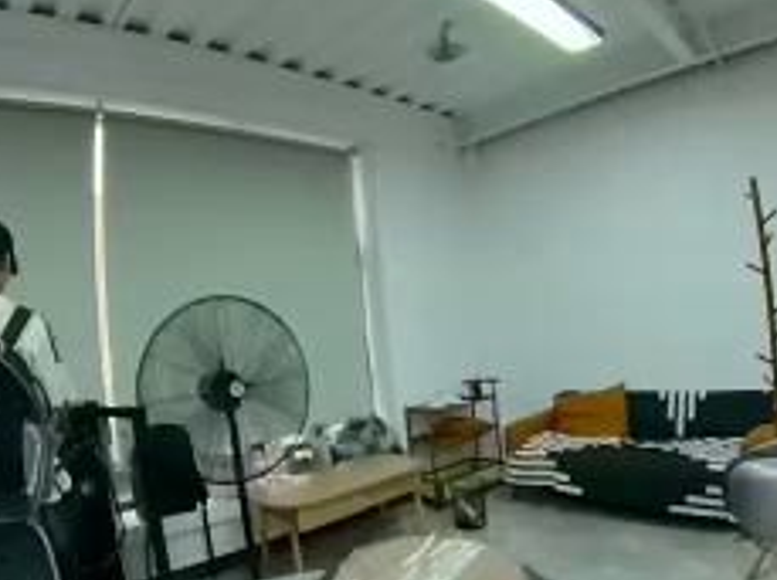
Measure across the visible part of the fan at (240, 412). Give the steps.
Physical span ≈ 59.7 cm
Endpoints: (194, 447), (305, 364)
Apparent span = sqrt((305 - 194)^2 + (447 - 364)^2) = 139 px
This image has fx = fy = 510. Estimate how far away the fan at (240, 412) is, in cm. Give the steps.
Distance from the camera = focal length * physical span / apparent span = 510 * 59.7 / 139 = 219.0 cm
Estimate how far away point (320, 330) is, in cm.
333.5
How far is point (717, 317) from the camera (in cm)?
286.2
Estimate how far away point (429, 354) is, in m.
3.689
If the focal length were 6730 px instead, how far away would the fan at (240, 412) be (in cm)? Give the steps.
Distance from the camera = focal length * physical span / apparent span = 6730 * 59.7 / 139 = 2890.5 cm
